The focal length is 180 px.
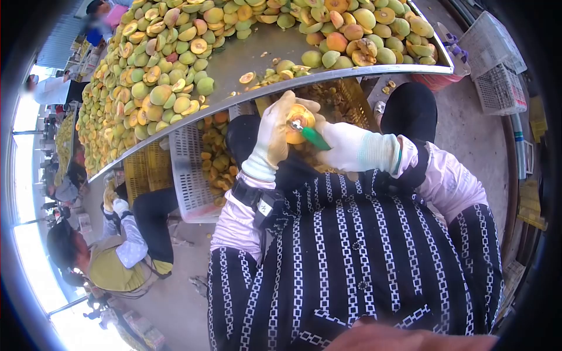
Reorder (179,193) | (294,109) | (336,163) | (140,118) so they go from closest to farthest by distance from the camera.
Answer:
(336,163)
(294,109)
(140,118)
(179,193)

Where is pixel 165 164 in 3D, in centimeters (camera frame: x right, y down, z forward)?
(-71.7, -7.3, 97.4)

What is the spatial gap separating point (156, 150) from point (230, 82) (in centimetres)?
74.7

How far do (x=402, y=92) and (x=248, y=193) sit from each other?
420 mm

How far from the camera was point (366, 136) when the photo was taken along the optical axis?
0.213 metres

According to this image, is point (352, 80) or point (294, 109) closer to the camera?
point (294, 109)

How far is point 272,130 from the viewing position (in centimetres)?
25.2

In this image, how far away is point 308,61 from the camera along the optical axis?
0.395 metres

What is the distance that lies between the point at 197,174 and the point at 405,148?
2.906ft

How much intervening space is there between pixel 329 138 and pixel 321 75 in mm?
216

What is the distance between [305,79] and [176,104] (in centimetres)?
39.7

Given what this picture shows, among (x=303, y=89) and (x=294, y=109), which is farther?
(x=303, y=89)

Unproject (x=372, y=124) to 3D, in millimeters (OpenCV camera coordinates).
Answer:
(301, -167, 503)

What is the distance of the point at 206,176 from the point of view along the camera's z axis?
88.5cm

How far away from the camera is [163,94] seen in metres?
0.437

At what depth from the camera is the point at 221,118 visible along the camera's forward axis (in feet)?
2.758

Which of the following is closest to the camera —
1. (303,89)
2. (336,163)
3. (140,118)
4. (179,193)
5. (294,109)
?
(336,163)

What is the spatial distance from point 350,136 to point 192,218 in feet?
2.375

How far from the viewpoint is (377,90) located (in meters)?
0.721

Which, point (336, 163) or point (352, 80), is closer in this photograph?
point (336, 163)

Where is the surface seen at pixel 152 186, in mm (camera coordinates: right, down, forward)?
(-694, 55, 807)

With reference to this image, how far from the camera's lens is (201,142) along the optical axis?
0.902 metres

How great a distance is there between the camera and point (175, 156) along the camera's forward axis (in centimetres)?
70.9
